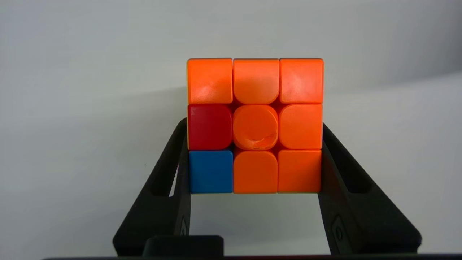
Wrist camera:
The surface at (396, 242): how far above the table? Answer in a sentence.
It's 106 mm up.
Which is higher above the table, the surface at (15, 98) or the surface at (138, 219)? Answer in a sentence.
It's the surface at (138, 219).
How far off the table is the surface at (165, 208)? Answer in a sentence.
It's 93 mm up.
